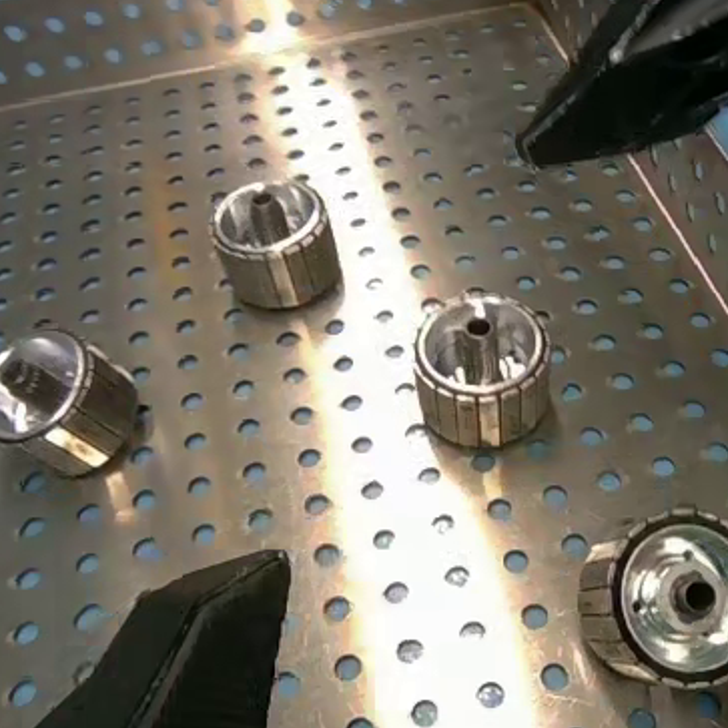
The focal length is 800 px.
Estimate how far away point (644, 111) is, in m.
0.116
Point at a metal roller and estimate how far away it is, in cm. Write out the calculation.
Pixel: (482, 351)
Edges: (482, 295), (482, 446)
Span in the image = 446 - 295 = 151 px
True span ~ 3.9 cm
Distance = focal length * true span / span in the image = 800 * 3.9 / 151 = 20.7 cm
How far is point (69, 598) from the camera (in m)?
0.194
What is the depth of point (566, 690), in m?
0.176
